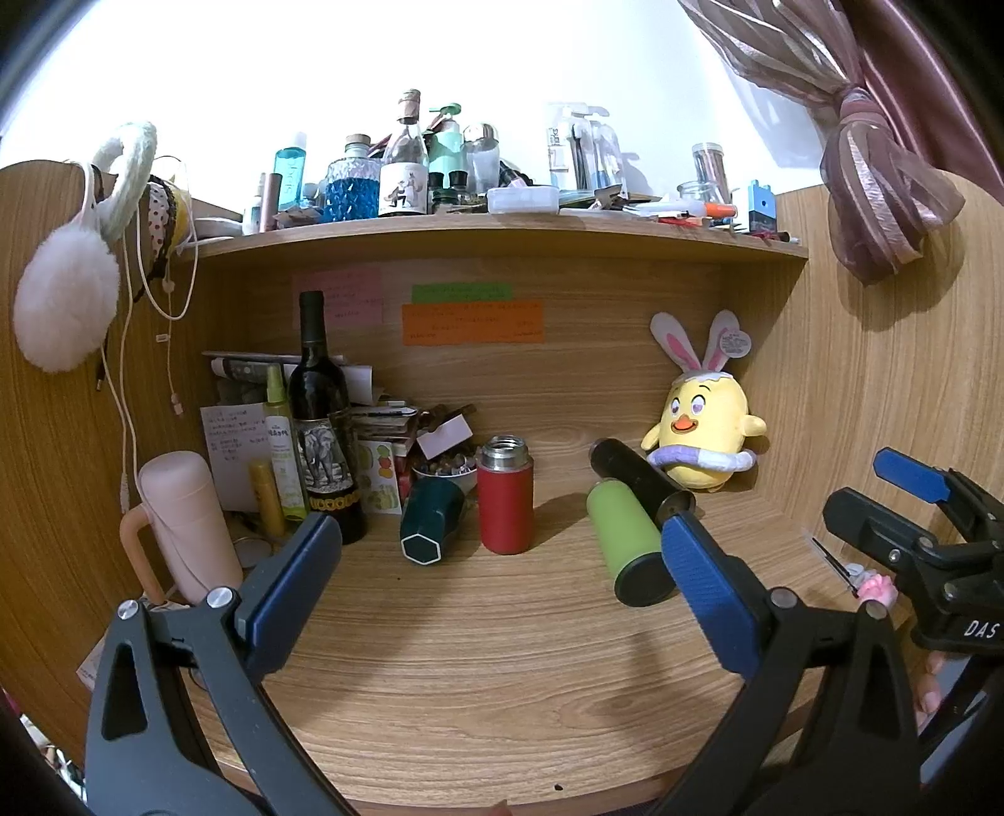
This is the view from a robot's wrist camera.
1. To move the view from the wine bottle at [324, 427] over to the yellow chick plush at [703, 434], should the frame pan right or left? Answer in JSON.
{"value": "right"}
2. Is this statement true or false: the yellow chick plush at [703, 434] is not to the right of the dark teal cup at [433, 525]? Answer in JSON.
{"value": "false"}
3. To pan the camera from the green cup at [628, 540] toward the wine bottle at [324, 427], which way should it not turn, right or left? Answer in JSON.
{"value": "right"}
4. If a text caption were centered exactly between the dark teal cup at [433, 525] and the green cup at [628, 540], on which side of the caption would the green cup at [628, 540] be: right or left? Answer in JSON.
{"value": "right"}
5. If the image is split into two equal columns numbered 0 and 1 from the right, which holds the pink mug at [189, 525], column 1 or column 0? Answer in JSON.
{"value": "column 1"}
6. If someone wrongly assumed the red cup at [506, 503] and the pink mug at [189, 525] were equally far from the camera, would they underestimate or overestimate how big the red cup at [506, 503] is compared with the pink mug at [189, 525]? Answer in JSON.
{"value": "underestimate"}
